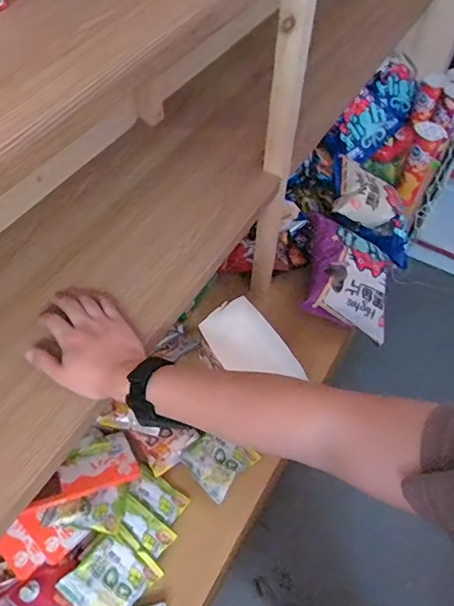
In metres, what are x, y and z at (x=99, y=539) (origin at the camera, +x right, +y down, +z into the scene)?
(-0.200, 0.372, 0.740)

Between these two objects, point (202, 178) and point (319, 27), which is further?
point (319, 27)

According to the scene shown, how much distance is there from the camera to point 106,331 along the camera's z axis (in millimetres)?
571

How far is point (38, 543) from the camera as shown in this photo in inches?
29.11

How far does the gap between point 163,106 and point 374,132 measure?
1.987 feet

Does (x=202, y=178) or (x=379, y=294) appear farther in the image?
(x=379, y=294)

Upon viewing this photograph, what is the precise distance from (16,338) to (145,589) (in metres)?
0.429

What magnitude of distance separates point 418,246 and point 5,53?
2.054 metres

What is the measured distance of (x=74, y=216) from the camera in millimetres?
712

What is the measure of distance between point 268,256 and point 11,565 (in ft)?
2.389

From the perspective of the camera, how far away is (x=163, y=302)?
641 millimetres

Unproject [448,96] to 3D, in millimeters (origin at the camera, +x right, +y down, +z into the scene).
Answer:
(603, -562, 1283)

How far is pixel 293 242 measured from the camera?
42.60 inches

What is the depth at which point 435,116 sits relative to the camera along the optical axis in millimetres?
1325

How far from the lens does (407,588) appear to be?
132.4 cm

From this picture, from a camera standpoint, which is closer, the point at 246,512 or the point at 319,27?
the point at 246,512

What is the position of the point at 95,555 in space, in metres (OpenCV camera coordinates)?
(-0.202, 0.386, 0.720)

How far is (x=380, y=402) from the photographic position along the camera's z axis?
0.395 meters

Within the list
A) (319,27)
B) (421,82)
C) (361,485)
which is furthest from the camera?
(319,27)

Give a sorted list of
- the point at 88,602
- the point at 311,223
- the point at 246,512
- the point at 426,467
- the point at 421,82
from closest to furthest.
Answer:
the point at 426,467, the point at 88,602, the point at 246,512, the point at 311,223, the point at 421,82

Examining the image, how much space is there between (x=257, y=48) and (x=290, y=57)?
135 mm

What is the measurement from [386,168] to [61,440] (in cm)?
114.1

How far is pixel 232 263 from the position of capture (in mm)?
1062
